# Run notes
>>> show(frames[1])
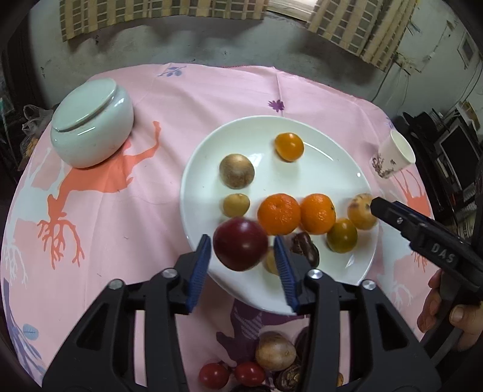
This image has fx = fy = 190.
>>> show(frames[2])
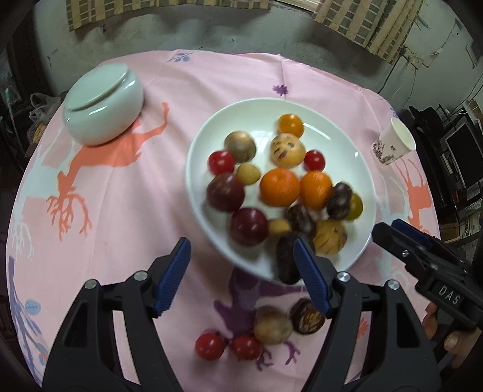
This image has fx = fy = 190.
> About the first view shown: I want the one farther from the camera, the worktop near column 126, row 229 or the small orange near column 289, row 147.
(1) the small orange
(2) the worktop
1
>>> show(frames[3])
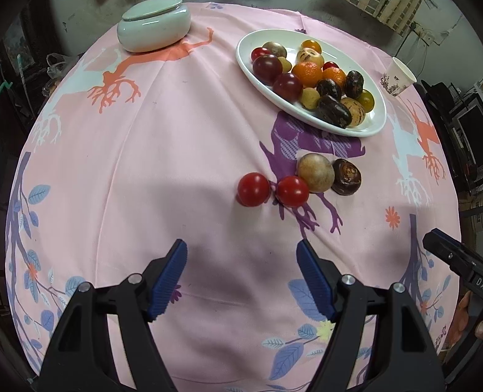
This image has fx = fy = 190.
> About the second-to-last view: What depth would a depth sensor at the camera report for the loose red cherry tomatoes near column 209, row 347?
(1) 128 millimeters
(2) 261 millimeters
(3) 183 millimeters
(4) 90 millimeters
1
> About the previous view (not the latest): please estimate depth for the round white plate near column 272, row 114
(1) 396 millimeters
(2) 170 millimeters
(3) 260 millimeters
3
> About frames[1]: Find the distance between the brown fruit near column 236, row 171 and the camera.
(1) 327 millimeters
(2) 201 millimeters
2
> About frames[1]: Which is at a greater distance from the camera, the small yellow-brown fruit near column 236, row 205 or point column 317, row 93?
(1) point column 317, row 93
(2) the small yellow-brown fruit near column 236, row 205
1
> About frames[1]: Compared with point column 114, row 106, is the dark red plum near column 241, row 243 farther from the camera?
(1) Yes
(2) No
2
